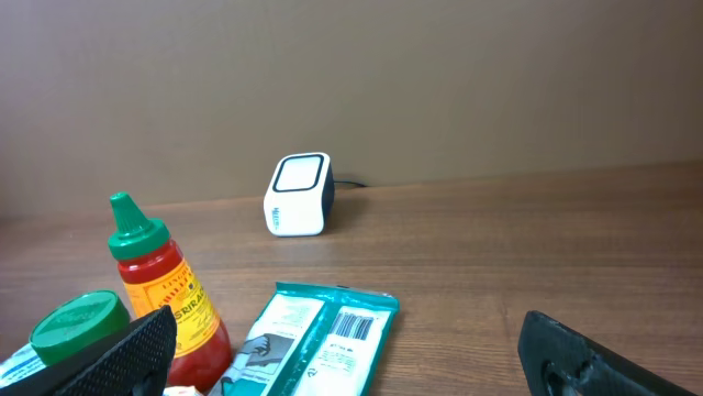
If the bottle located at (159,279) tows the pale green packet located at (309,353) behind it, which way is the pair heading in the image, right or left?
=> left
After the bottle located at (159,279) and the pale green packet located at (309,353) trade places, the bottle located at (159,279) ends up on which side of where it started in the image, left or right?
=> right
